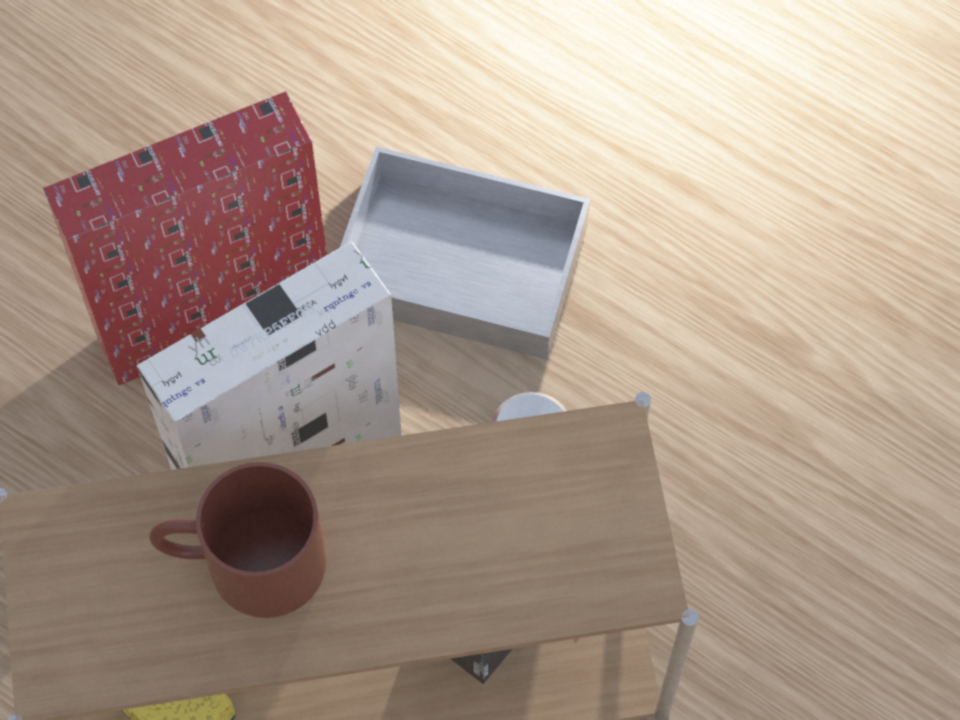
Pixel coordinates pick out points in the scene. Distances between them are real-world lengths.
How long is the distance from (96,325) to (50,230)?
0.652 feet

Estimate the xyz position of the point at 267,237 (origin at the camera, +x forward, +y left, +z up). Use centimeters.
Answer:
(175.9, 17.4, 10.0)

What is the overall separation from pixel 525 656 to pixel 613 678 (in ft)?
0.24

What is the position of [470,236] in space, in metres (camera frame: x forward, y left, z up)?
(1.924, 0.009, 0.111)

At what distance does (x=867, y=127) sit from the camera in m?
1.98

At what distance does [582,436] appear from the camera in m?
1.57

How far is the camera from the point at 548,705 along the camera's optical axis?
1734 millimetres

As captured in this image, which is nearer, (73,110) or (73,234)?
(73,234)

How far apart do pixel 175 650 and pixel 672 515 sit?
1.617ft

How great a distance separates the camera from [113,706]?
58.52 inches

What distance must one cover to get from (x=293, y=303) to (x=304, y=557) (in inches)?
8.26

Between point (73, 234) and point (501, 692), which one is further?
point (501, 692)

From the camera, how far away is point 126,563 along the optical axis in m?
1.53

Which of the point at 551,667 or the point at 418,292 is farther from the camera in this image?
the point at 418,292

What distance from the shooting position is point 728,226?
193.3cm

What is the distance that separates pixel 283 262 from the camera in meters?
1.81

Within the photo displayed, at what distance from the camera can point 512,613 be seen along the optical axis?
1516 millimetres

